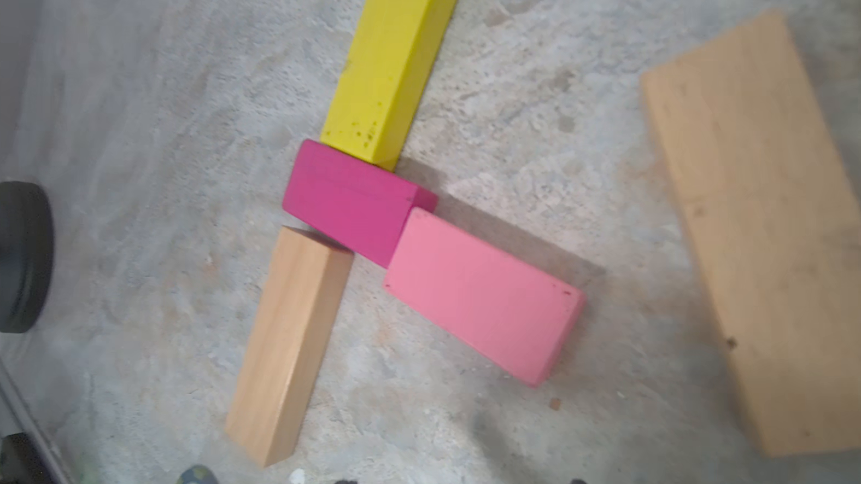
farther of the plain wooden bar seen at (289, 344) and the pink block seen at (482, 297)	the plain wooden bar
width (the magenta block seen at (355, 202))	29 mm
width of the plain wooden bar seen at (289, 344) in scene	33 mm
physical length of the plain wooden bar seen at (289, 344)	93 mm
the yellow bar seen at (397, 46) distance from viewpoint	130 mm
